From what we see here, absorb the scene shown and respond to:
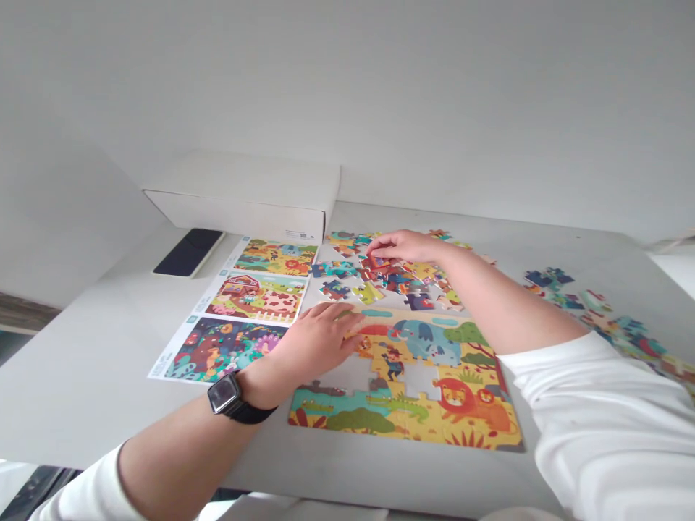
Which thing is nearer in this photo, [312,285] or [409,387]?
[409,387]

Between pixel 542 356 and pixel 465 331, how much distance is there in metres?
0.133

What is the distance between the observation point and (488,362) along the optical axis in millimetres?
378

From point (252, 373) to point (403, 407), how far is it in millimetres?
224

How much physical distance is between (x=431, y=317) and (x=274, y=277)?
1.047 feet

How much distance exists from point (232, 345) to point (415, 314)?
0.320m

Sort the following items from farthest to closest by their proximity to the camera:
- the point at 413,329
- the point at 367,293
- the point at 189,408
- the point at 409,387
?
the point at 367,293
the point at 413,329
the point at 409,387
the point at 189,408

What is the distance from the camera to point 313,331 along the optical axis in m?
0.296

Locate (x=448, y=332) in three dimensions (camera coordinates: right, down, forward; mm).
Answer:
(181, 170, 407)

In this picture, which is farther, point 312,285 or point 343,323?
point 312,285

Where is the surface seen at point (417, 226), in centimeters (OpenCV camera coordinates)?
(18.8, -12.1, 62.5)

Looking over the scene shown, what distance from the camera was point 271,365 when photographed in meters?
0.260

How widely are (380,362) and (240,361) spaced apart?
8.52 inches

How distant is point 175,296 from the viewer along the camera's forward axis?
401 mm

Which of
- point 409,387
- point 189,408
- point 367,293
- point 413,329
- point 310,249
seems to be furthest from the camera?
point 310,249

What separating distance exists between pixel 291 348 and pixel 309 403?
0.404 ft

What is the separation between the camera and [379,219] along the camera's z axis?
2.063ft

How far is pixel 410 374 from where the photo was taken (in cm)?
34.9

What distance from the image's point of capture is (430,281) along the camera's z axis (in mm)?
485

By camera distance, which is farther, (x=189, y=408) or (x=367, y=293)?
(x=367, y=293)

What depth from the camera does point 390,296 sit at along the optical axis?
1.467 feet

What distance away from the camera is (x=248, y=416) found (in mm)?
225

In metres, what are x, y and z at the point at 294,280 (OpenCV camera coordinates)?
(-0.106, 0.054, 0.452)
